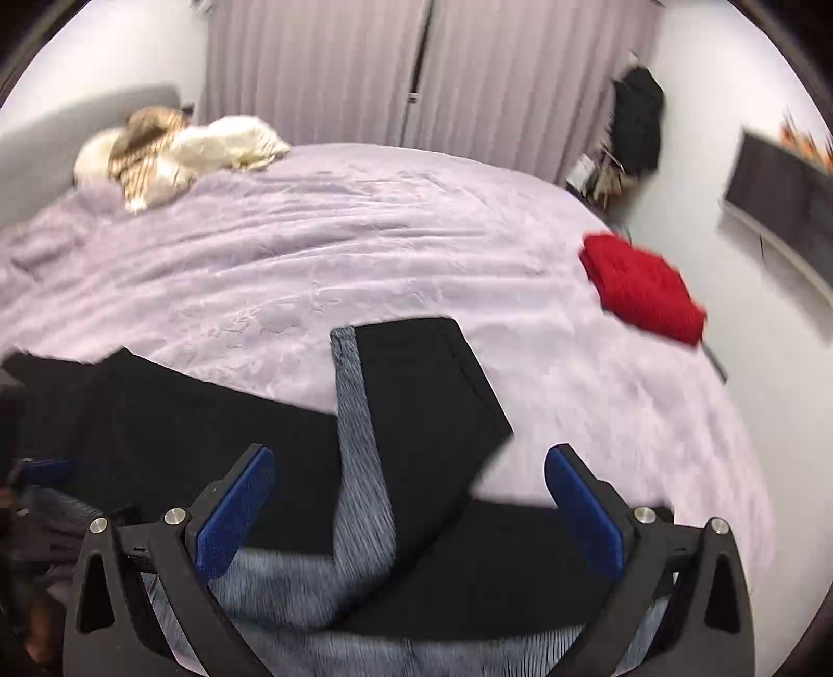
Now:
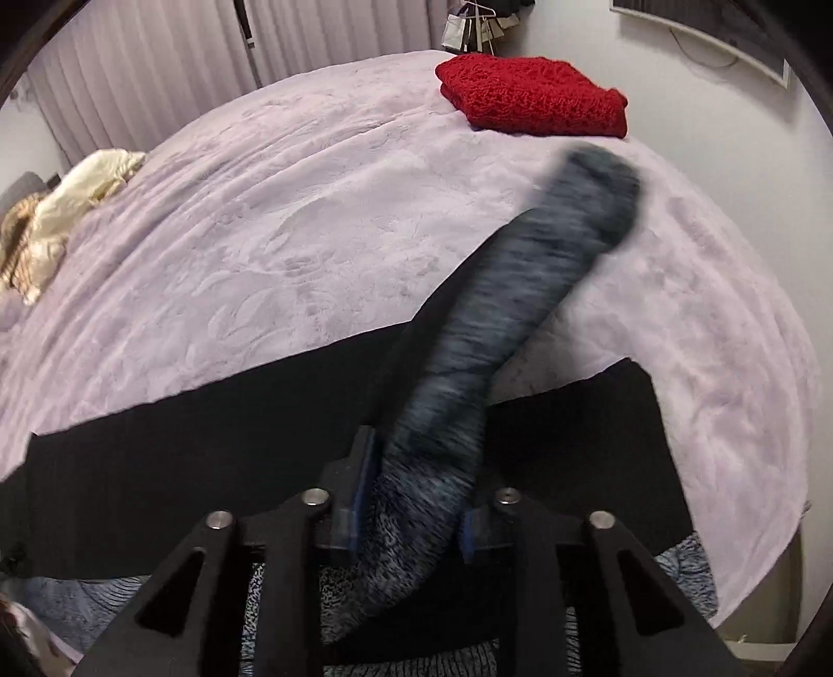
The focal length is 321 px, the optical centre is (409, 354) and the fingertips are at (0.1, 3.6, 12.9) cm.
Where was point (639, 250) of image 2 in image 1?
[681, 443]
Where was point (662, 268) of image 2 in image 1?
[690, 456]
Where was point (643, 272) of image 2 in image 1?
[679, 456]
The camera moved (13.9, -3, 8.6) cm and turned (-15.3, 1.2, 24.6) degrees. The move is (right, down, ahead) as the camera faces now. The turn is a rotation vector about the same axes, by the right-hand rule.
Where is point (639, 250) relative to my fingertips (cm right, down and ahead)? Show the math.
Same point in image 1: (681, 443)
Lens distortion: too large to triangulate
Depth by eye: about 18.2 cm
Right of the camera: about 16.9 cm
Down from the camera: about -7.7 cm
Offset = (right, down, depth) - fingertips = (16.9, -7.7, 18.2) - (0.1, 3.6, 12.9) = (16.8, -11.3, 5.3) cm
If I closed now, would that point be between the fingertips? no
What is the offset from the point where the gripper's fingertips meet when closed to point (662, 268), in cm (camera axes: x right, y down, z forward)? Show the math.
Same point in image 1: (690, 456)
Lens distortion: too large to triangulate
Depth by eye: about 17.1 cm
Right of the camera: about 18.2 cm
Down from the camera: about -6.2 cm
Offset = (right, down, depth) - fingertips = (18.2, -6.2, 17.1) - (0.1, 3.6, 12.9) = (18.1, -9.8, 4.2) cm
If I closed now, would that point be between the fingertips? no
